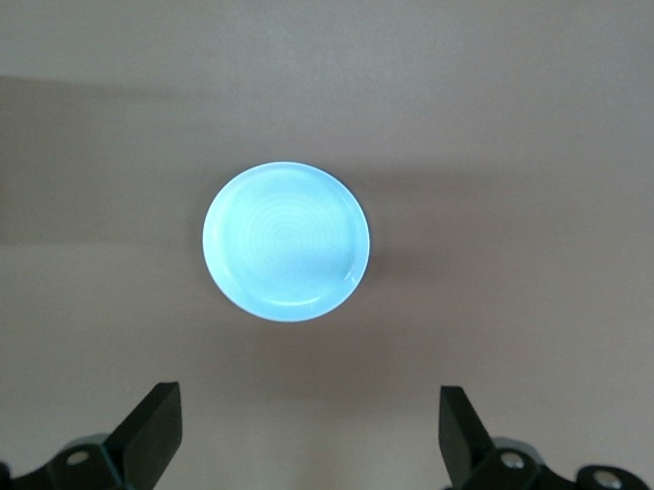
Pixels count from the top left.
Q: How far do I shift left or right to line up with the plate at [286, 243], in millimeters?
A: For the fingers to line up with the plate at [286, 243], the hand should shift 52 millimeters left.
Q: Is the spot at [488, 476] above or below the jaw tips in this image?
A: In the image, the spot at [488, 476] is below the jaw tips.
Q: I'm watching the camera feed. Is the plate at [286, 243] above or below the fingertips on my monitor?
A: In the picture, the plate at [286, 243] is above the fingertips.
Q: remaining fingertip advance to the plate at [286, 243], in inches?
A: The gripper's remaining advance to be level with the plate at [286, 243] is 13.8 inches.
